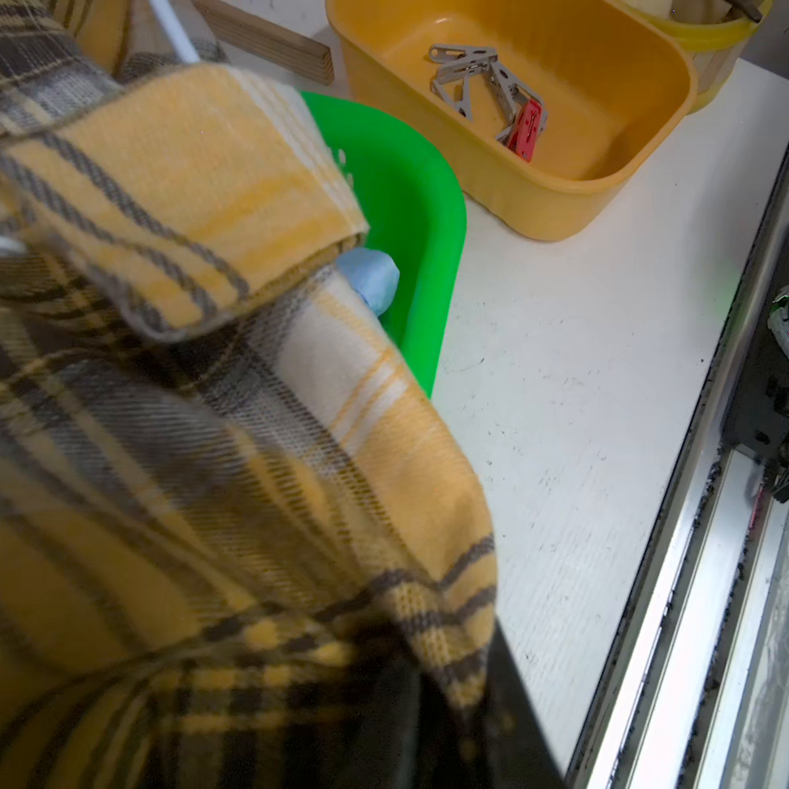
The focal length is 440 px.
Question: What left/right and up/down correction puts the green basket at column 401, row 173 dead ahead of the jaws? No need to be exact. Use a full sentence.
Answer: The planar move that aligns the end effector with the green basket at column 401, row 173 is 20 mm left and 76 mm up.

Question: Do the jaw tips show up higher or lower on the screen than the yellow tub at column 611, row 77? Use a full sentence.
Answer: The jaw tips are lower in the photo.

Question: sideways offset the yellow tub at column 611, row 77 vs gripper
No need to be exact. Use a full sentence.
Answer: To be in line with the yellow tub at column 611, row 77, the fingertips should slide 134 mm right.

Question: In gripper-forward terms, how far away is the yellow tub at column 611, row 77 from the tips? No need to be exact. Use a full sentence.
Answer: Looking down the gripper's axis, the fingertips are behind the yellow tub at column 611, row 77 by 346 mm.

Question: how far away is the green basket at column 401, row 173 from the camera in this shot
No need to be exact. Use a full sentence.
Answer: The depth of the green basket at column 401, row 173 is 223 mm.

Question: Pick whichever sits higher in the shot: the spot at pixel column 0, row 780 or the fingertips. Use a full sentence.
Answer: The fingertips are higher in the shot.

